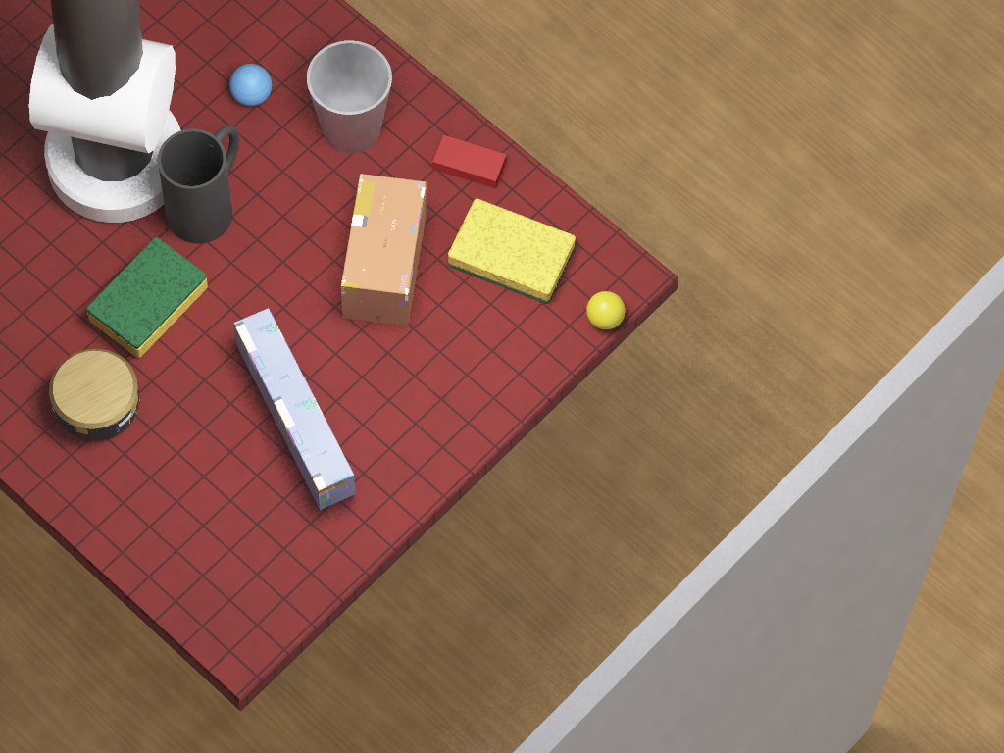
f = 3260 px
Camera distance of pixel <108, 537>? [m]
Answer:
3.1 metres.
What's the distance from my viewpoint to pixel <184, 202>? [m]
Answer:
3.2 metres.
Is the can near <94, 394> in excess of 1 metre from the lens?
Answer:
Yes.
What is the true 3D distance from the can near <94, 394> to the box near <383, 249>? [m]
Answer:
0.3 metres.
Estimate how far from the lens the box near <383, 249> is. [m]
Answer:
3.2 metres.
